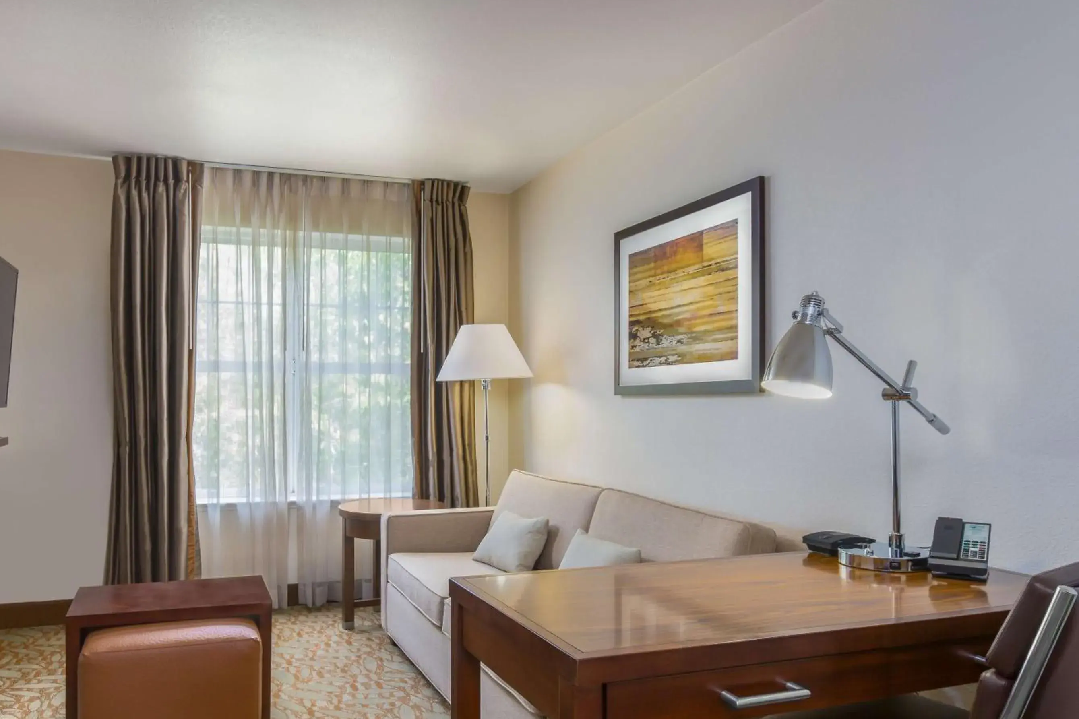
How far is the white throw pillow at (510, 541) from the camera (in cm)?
345.3
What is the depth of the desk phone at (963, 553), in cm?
189.5
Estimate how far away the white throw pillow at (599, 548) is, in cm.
287.3
